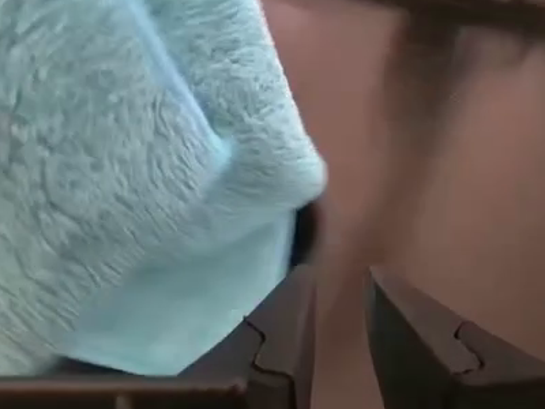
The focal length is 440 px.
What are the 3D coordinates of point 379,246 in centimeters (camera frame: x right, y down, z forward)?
(5.7, 2.2, 23.3)

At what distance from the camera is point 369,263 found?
22.6cm

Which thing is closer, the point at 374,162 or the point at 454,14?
the point at 374,162

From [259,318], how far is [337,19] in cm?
37.3

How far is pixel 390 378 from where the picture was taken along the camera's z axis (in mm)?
83

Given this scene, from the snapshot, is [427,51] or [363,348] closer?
[363,348]

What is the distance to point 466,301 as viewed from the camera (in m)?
0.21

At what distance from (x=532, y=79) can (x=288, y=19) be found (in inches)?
8.29

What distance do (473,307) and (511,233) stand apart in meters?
0.05

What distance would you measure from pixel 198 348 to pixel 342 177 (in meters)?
0.13

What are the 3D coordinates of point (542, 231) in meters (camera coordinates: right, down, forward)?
(0.147, 0.014, 0.230)

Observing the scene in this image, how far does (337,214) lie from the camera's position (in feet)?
0.82

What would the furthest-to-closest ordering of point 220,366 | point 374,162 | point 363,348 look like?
point 374,162, point 363,348, point 220,366

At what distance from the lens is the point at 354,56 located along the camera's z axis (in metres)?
0.35

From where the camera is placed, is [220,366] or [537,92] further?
[537,92]

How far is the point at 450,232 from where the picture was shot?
235 mm

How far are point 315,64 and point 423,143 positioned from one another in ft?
0.39

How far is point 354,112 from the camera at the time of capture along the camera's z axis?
0.31 m

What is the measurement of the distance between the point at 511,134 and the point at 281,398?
288 millimetres

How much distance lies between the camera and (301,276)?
9.7cm

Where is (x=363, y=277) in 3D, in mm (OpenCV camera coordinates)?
(46, 37, 221)

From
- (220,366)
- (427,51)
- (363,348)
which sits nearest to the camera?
(220,366)

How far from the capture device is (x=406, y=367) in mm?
74
